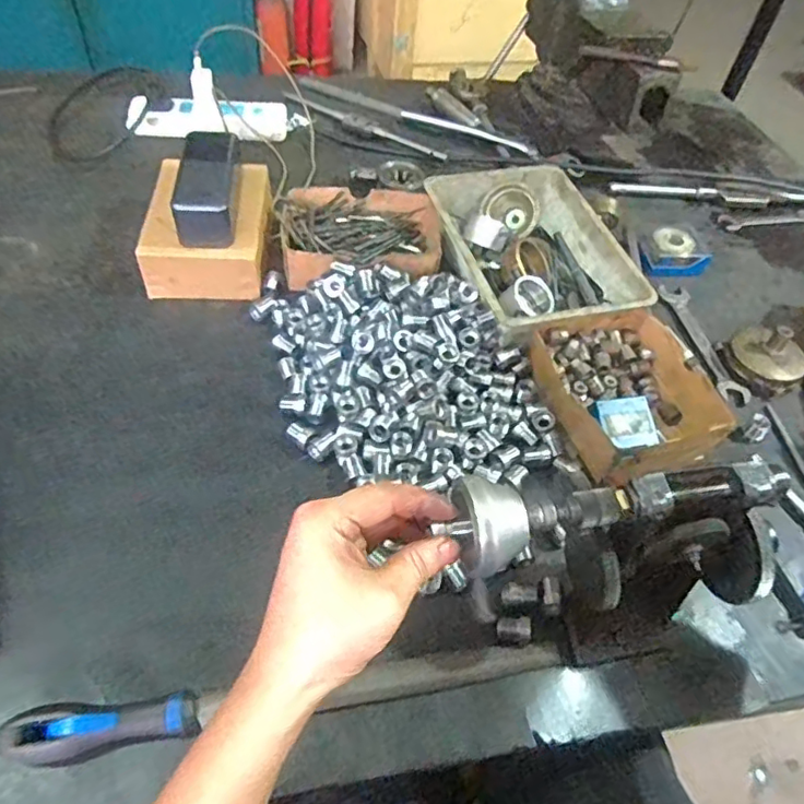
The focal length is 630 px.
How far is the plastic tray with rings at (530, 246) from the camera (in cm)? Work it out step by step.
Endpoints: (425, 183), (656, 301)
Actual size ~ 29.0 cm
Size in pixels = sqrt((656 - 425)**2 + (301 - 183)**2) = 259 px
Depth = focal length * actual size / size in pixels = 630 * 29.0 / 259 = 70.5 cm
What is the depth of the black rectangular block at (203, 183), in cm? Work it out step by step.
Endpoints: (206, 132), (200, 247)
Actual size ~ 12.0 cm
Size in pixels = sqrt((206 - 200)**2 + (247 - 132)**2) = 115 px
Depth = focal length * actual size / size in pixels = 630 * 12.0 / 115 = 65.7 cm
